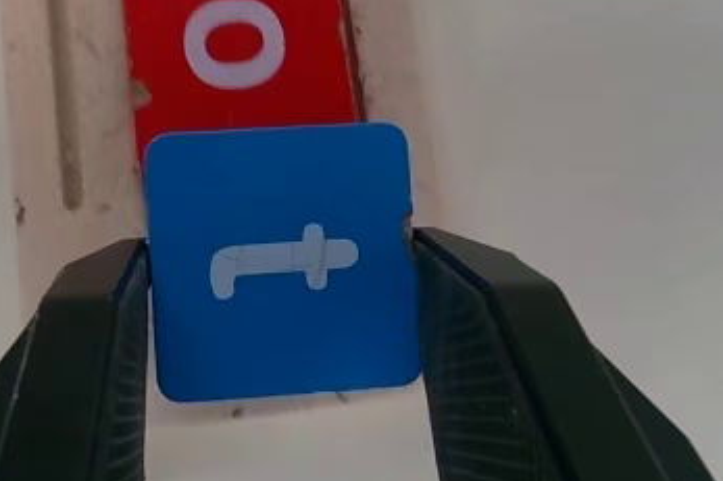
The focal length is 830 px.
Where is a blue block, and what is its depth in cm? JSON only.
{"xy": [305, 309], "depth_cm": 9.5}
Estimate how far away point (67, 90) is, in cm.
11.9
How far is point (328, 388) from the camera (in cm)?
9.6
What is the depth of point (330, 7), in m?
0.11
